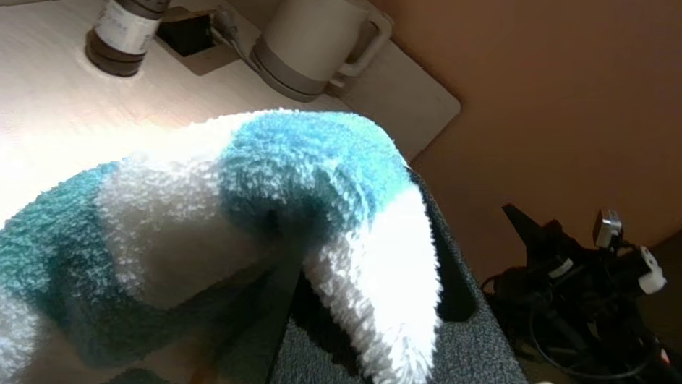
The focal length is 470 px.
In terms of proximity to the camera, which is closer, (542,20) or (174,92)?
(174,92)

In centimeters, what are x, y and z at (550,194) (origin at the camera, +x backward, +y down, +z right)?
(-87.8, 0.4, 38.8)

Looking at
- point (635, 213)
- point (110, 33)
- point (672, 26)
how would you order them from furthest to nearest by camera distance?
point (635, 213) → point (672, 26) → point (110, 33)

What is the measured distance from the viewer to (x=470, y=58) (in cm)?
81.8

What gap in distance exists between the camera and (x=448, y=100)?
84.6 centimetres

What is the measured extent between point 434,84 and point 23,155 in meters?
0.639

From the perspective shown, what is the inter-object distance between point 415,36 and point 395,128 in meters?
0.173

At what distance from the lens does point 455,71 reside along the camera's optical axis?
2.735ft

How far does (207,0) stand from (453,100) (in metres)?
0.479

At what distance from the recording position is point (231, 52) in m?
0.767

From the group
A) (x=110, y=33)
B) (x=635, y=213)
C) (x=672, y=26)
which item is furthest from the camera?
(x=635, y=213)

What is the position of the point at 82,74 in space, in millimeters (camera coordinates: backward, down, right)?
(-529, -135, -297)

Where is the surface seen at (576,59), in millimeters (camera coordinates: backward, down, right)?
(-769, -215, 383)

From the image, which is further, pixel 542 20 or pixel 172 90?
pixel 542 20

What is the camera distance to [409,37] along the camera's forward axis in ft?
2.725

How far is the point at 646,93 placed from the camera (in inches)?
29.88

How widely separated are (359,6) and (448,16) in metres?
0.175

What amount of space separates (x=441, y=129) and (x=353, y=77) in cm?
19.1

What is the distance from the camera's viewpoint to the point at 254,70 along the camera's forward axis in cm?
77.4

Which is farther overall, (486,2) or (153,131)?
(486,2)

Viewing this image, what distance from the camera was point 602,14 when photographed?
733 mm

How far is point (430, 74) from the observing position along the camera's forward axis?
2.740 ft

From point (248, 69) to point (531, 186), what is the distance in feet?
1.820
